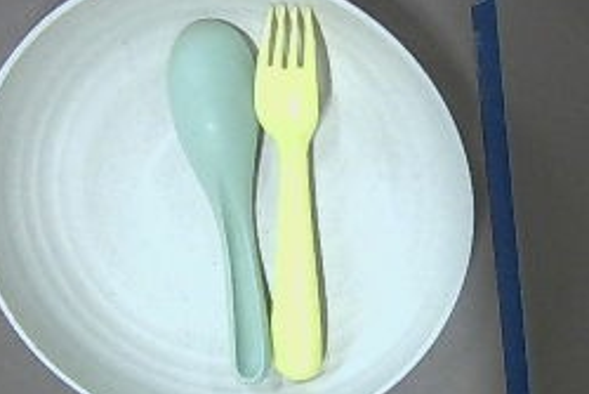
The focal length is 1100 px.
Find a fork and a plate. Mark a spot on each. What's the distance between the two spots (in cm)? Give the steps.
Fork: at (288, 55), depth ~ 43.0 cm
Plate: at (95, 237), depth ~ 46.3 cm
Difference in the image plane ~ 11.2 cm
Depth difference = 46.3 - 43.0 = 3.3 cm
Straight-line distance = sqrt(difference in the image plane**2 + depth difference**2) = sqrt(11.2**2 + 3.3**2) = 11.7 cm
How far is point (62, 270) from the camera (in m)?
0.465
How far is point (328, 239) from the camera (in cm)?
46.4
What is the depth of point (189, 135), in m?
0.433
